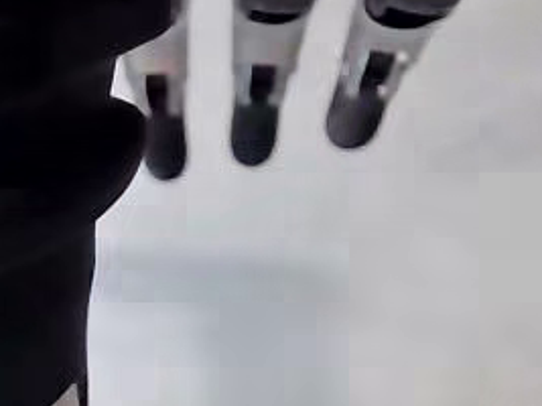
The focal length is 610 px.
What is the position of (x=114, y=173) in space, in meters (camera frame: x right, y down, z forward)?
(-0.016, -0.003, 0.062)

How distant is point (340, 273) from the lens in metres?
0.354

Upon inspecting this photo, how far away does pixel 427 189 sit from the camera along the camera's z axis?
367mm

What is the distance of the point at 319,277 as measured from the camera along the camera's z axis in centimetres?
35.1

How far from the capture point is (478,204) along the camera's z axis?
37.4 cm

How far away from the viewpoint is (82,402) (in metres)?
0.082

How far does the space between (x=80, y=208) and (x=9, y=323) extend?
0.013 meters

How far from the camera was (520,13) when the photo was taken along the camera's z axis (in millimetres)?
381

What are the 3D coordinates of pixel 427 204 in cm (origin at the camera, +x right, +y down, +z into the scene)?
(8.9, 0.1, 36.7)

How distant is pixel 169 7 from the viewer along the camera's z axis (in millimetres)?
69

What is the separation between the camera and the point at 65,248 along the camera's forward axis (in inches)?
2.35

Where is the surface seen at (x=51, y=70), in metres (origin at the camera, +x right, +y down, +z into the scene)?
(-0.019, -0.012, 0.053)

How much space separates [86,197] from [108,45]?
1.5 cm

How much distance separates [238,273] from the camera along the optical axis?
0.341 meters
